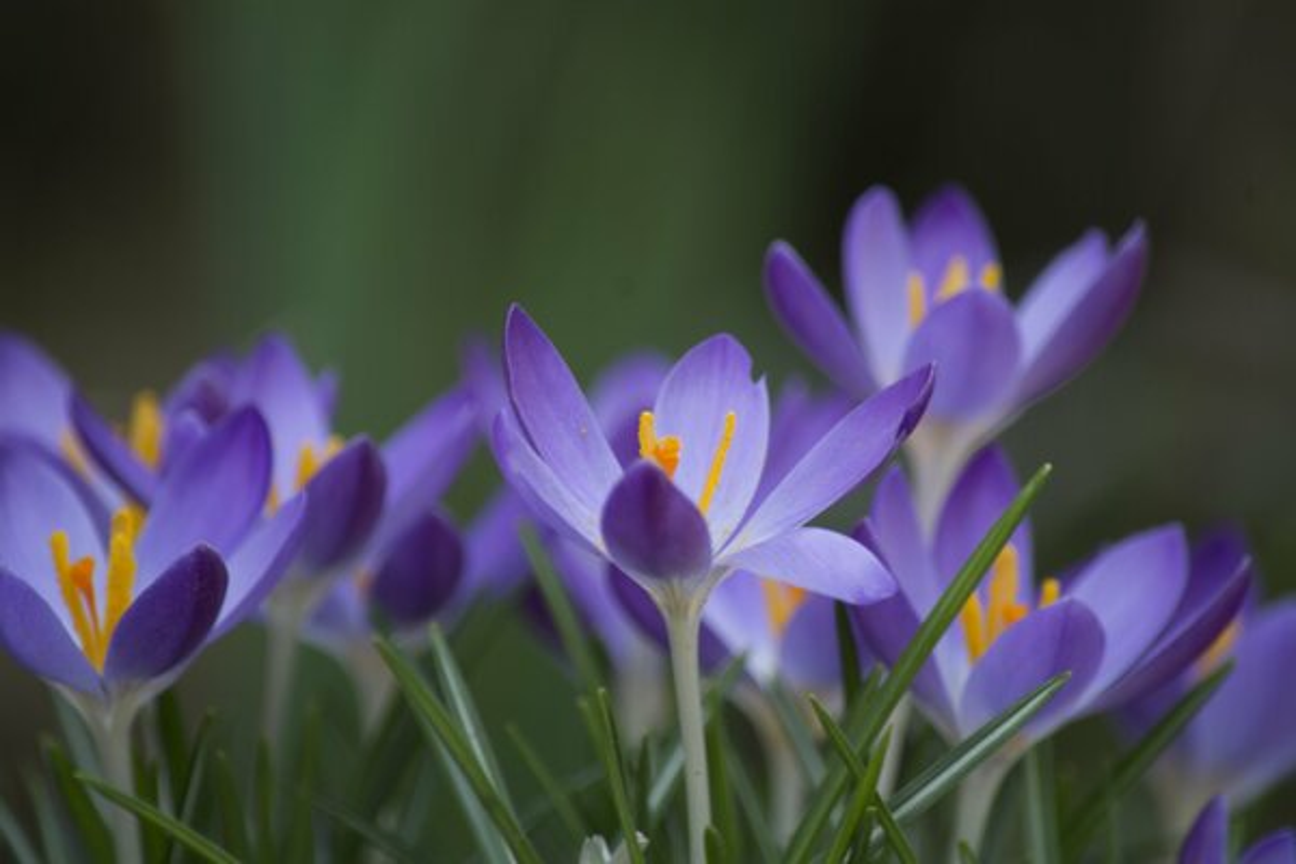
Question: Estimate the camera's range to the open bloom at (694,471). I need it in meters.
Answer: It's roughly 0.363 meters from the lens.

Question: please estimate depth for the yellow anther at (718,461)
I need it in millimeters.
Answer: About 357 millimeters from the camera.

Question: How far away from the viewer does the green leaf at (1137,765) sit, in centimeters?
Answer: 38.1 centimeters or so.

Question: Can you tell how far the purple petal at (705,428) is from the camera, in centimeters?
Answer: It's 36.2 centimeters away.

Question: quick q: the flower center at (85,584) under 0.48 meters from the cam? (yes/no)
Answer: Yes.

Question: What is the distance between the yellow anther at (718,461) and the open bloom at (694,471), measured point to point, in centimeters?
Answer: 0.7 centimeters or so.

